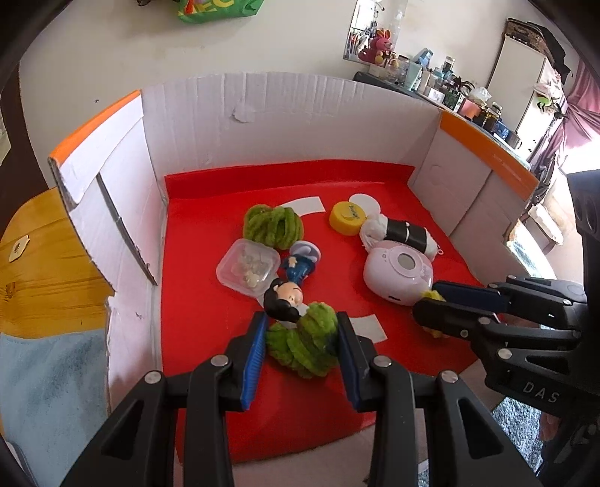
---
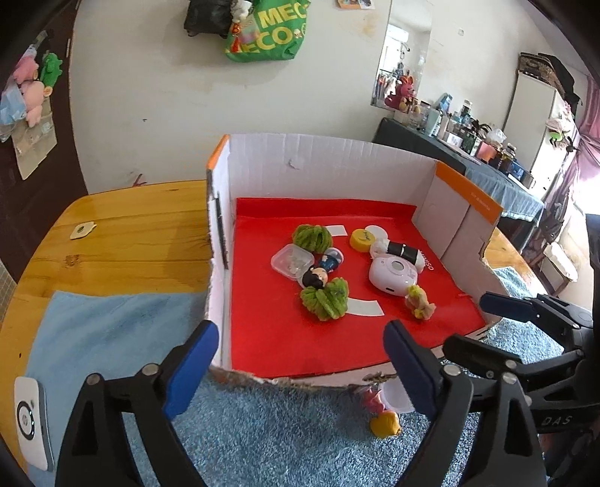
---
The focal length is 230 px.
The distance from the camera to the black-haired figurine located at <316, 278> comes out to 7.6 inches.
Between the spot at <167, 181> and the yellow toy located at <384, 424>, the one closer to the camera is the yellow toy located at <384, 424>.
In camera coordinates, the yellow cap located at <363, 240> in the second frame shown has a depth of 10.1 inches.
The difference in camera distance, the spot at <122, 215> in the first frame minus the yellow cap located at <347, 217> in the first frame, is -3.4 inches.
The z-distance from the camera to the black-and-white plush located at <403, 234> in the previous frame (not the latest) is 6.3 inches.
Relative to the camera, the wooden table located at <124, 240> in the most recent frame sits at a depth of 9.3 inches.
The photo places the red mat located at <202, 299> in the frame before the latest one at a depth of 5.2 inches.
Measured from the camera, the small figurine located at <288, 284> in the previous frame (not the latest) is 4.8 inches away.
